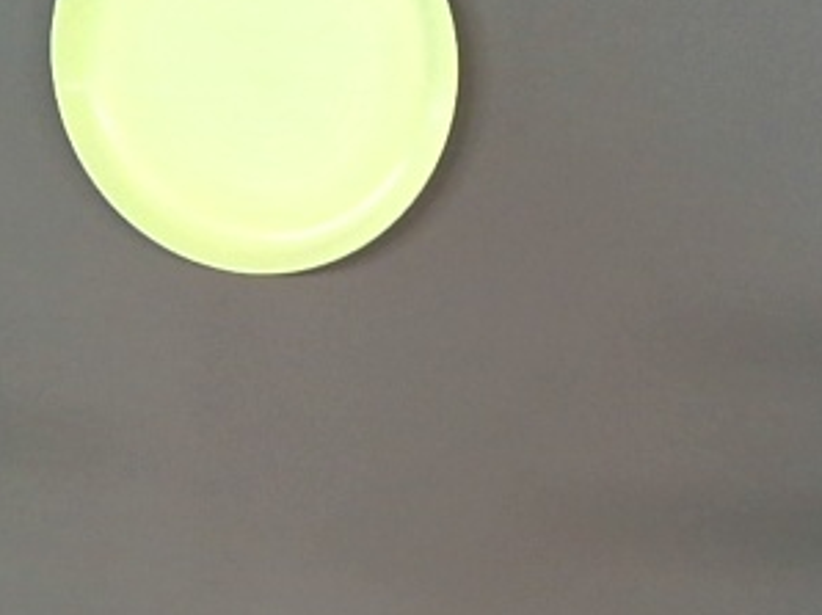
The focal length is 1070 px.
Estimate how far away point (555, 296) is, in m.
0.53
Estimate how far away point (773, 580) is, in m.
0.57
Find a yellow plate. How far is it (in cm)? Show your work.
Location: (255, 48)
Edges: (51, 59), (456, 59)
Apparent span = 456 - 51 = 405 px
Physical span ≈ 18.5 cm
Depth = focal length * physical span / apparent span = 1070 * 18.5 / 405 = 48.9 cm
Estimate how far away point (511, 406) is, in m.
0.55
